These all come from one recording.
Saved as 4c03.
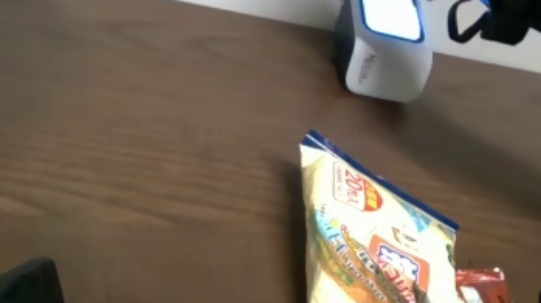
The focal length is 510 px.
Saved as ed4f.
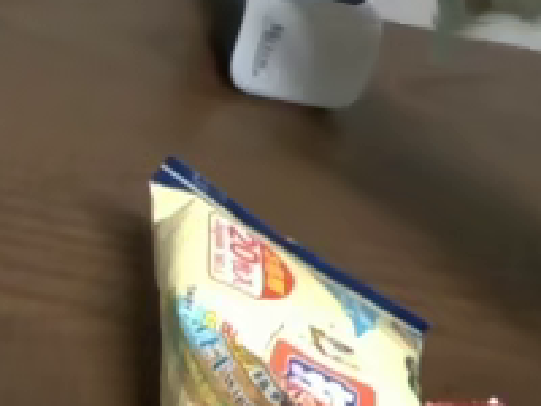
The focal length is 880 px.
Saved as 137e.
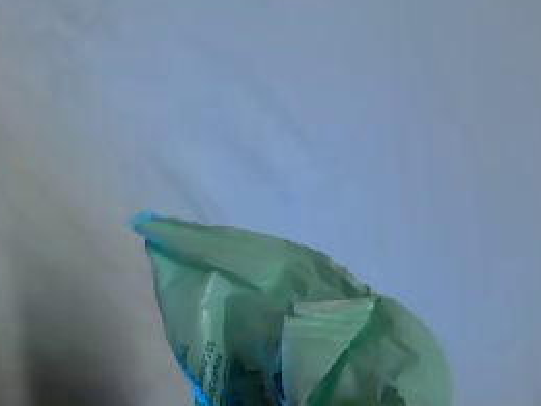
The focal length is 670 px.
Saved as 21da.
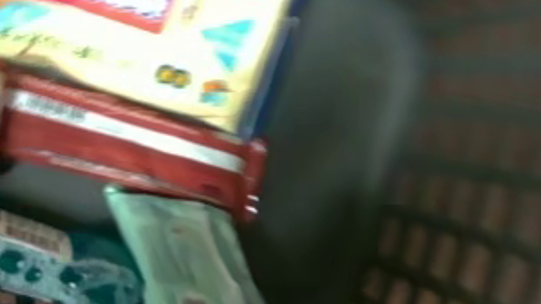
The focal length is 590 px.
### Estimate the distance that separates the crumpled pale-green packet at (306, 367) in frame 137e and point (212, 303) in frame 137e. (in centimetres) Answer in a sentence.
Point (212, 303) in frame 137e lies at a distance from the crumpled pale-green packet at (306, 367) in frame 137e of about 2.3 cm.

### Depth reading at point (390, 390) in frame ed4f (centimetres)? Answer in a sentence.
Measured from the camera, point (390, 390) in frame ed4f is 29.5 cm away.

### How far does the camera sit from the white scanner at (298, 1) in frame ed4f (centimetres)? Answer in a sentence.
The range from the camera to the white scanner at (298, 1) in frame ed4f is 49.4 cm.

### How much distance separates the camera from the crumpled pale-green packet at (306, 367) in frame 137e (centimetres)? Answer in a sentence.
The z-distance from the camera to the crumpled pale-green packet at (306, 367) in frame 137e is 8.5 cm.

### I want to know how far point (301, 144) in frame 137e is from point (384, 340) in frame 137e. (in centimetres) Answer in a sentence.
The vector from point (301, 144) in frame 137e to point (384, 340) in frame 137e has a length of 9.8 cm.

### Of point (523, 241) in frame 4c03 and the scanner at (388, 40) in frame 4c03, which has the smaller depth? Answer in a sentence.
Between point (523, 241) in frame 4c03 and the scanner at (388, 40) in frame 4c03, the one closer to the camera is point (523, 241) in frame 4c03.

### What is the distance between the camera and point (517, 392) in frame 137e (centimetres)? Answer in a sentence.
The camera is separated from point (517, 392) in frame 137e by 20.6 cm.

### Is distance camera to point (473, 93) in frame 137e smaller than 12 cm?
No

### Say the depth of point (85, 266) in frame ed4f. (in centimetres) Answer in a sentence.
Along the camera's viewing axis, point (85, 266) in frame ed4f is 35.7 cm out.

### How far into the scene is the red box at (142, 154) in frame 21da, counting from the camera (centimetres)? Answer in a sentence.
The red box at (142, 154) in frame 21da appears at a camera distance of 32.7 cm.

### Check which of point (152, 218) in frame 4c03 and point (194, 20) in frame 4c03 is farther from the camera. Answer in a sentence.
Comparing how far point (152, 218) in frame 4c03 and point (194, 20) in frame 4c03 are from the camera, the farther is point (194, 20) in frame 4c03.

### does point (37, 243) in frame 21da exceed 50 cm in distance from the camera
No

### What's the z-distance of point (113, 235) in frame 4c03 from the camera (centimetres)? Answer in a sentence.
Point (113, 235) in frame 4c03 sits 30.3 cm from the camera.

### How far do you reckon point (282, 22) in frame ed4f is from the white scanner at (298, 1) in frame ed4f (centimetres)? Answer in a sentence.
A straight line from point (282, 22) in frame ed4f to the white scanner at (298, 1) in frame ed4f would be 1.6 cm long.

